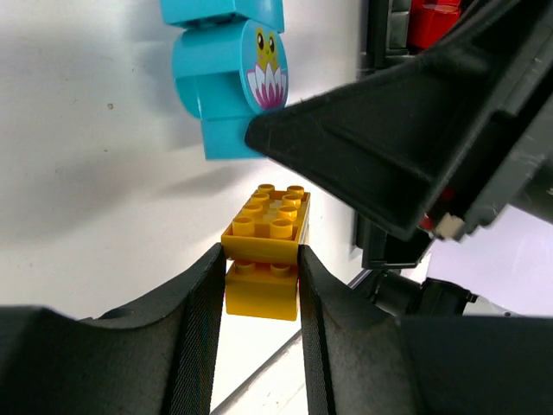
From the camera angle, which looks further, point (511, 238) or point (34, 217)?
point (511, 238)

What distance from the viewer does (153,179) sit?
196mm

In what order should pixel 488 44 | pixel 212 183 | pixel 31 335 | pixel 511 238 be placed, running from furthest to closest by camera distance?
pixel 511 238 → pixel 212 183 → pixel 488 44 → pixel 31 335

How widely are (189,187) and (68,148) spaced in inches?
2.96

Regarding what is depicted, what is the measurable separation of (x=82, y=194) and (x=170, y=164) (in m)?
0.052

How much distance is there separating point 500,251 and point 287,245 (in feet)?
2.369

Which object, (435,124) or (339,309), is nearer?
(339,309)

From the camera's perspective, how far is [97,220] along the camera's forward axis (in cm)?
17.8

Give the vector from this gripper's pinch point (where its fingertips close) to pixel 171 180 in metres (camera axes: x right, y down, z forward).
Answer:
(-0.058, -0.036, 0.057)

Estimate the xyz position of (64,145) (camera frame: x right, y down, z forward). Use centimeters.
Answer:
(-9.8, -3.0, 15.6)

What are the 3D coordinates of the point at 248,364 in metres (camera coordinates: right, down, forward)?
(-0.027, 0.154, 0.334)

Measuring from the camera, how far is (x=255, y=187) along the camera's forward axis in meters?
0.268

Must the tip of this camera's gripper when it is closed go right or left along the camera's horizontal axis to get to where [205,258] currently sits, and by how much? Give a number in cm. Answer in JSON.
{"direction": "left", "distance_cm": 2.0}

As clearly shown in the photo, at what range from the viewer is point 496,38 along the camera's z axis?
101 millimetres

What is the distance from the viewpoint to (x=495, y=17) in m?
0.099

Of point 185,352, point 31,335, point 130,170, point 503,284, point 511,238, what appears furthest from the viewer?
point 503,284

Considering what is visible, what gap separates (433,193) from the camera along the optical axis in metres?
0.116

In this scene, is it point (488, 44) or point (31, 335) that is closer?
point (31, 335)

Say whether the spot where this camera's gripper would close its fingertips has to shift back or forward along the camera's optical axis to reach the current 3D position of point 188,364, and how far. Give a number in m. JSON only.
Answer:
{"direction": "back", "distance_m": 0.066}

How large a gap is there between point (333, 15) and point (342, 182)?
21.3 cm

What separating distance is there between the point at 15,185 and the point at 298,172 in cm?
12.3

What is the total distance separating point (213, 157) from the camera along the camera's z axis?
15.8cm

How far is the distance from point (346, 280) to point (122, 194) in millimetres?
350

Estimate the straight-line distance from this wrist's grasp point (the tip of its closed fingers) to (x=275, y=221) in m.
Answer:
0.018

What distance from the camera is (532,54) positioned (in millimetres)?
95

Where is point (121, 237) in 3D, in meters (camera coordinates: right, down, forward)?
(-0.088, 0.016, 0.191)

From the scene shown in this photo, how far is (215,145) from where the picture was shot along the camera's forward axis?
0.154 metres
